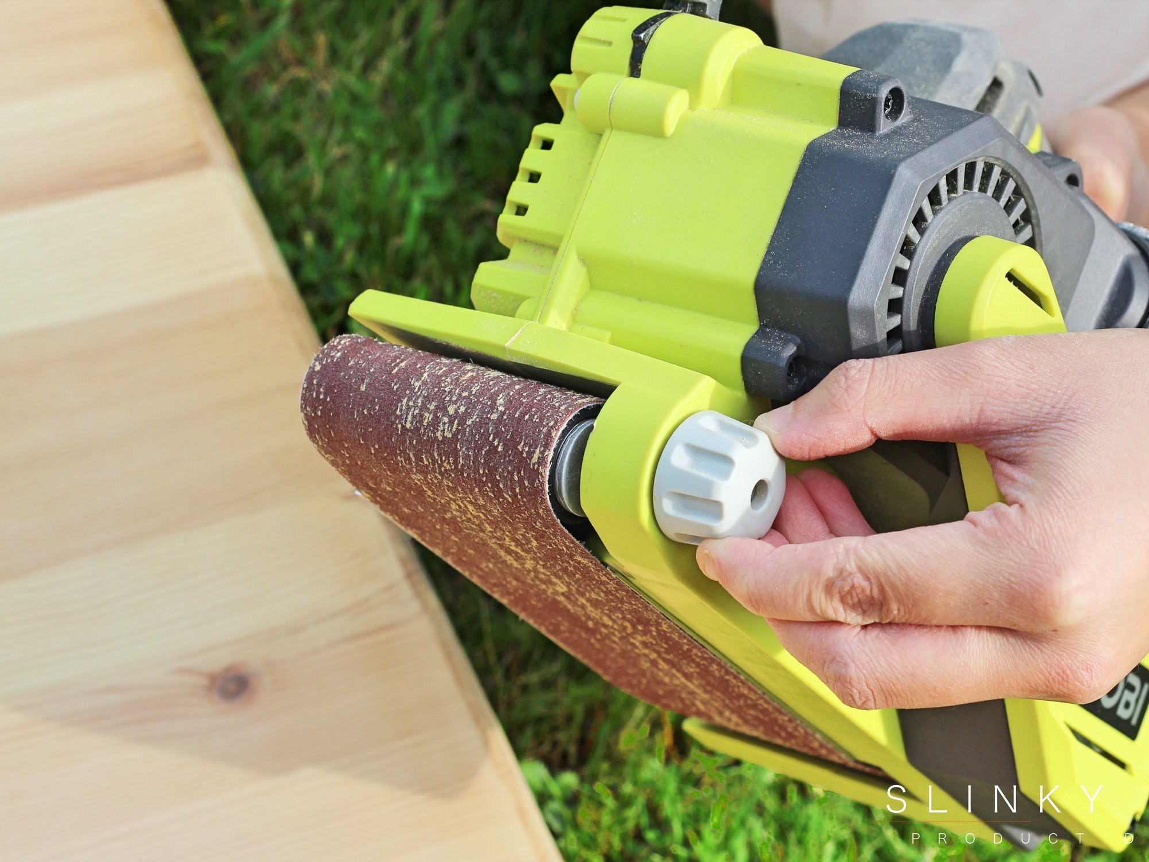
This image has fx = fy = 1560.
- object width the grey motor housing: 92 millimeters
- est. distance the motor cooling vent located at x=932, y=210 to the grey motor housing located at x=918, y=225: 6 millimeters
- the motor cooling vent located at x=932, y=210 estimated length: 62 millimeters
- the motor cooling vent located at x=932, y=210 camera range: 427 millimeters
